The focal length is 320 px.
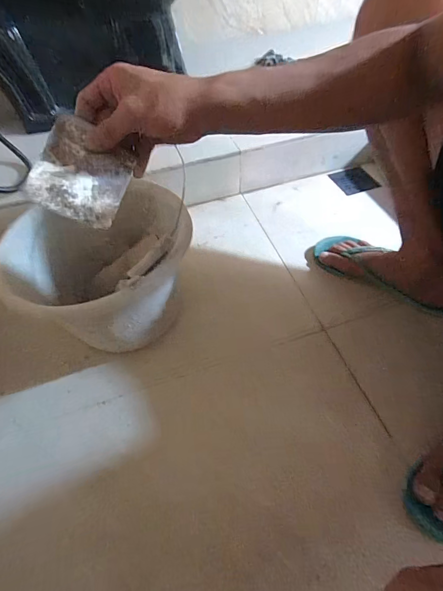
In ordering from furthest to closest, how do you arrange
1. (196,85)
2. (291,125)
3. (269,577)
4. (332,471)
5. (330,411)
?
(330,411), (332,471), (269,577), (291,125), (196,85)

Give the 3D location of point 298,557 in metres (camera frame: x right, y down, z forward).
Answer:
(0.092, 0.314, 0.382)

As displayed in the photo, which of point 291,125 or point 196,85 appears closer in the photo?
point 196,85

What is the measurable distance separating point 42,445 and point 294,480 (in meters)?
0.377

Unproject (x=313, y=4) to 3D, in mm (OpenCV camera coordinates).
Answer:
(334, -1060, 1161)

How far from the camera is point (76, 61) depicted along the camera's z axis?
2.650 feet

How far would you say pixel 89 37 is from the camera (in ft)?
2.551

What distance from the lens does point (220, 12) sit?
1072 mm

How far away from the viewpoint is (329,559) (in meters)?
0.378

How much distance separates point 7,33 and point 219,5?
2.288ft

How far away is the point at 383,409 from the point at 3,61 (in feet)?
3.435

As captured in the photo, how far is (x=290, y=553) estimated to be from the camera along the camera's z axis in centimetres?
38.6

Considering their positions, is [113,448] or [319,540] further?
[113,448]

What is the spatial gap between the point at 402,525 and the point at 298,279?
0.406 m

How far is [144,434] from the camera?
490mm

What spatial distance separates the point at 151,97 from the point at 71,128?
0.086m

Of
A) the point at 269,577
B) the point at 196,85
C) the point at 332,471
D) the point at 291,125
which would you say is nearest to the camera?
the point at 196,85

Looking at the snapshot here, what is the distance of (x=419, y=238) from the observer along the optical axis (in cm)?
54.5

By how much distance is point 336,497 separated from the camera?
0.424 metres

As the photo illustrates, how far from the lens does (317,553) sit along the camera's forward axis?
1.258ft

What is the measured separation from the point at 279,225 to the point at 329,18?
1.067 m

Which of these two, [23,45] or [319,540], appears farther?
[23,45]

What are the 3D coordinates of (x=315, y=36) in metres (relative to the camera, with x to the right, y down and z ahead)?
(0.363, -0.999, 1.229)
